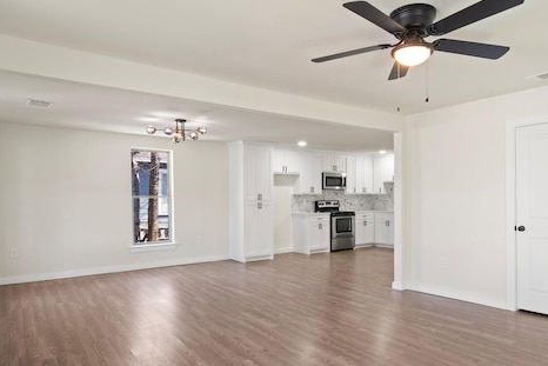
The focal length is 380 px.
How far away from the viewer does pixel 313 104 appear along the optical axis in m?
4.51

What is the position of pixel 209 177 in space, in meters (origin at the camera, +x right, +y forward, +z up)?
(-1.29, 8.08, 0.10)

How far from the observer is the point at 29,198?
6379 mm

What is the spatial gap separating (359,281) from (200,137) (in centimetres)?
394

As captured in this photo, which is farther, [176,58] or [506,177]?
[506,177]

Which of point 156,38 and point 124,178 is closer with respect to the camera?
point 156,38

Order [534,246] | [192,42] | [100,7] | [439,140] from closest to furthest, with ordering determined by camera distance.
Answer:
[100,7] < [192,42] < [534,246] < [439,140]

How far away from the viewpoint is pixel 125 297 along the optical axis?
17.2ft

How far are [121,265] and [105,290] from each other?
1.48 m

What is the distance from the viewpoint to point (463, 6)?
2.30 m

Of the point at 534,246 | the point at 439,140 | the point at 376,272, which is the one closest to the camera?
the point at 534,246

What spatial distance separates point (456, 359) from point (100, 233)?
6.02 m

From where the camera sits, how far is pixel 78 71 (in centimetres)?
320

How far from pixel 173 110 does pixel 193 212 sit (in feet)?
10.3

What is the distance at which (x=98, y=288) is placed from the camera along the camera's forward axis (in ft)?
18.8

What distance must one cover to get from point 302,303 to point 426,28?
3.46 m

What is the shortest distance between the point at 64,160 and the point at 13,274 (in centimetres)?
191

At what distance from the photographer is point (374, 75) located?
3.64 metres

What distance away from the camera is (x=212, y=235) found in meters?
8.09

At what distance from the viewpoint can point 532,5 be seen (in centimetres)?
228

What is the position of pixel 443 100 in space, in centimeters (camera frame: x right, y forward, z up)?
(209, 461, 101)

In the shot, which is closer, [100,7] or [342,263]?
[100,7]

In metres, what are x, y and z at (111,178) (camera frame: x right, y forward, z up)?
(-2.83, 7.05, 0.06)
